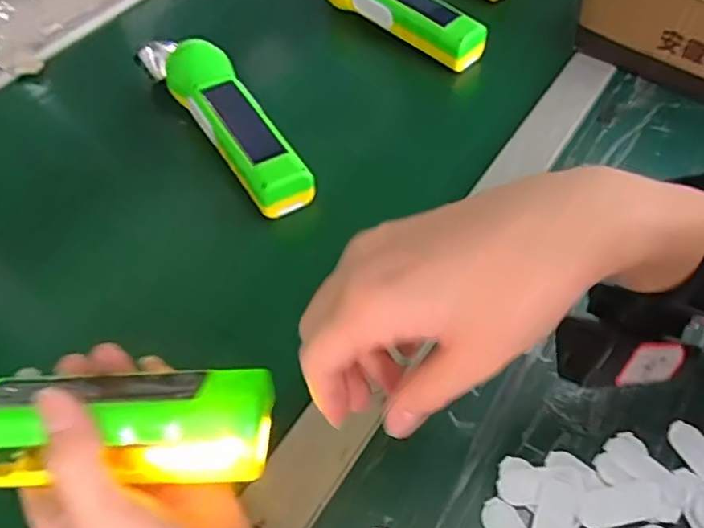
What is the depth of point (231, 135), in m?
0.425
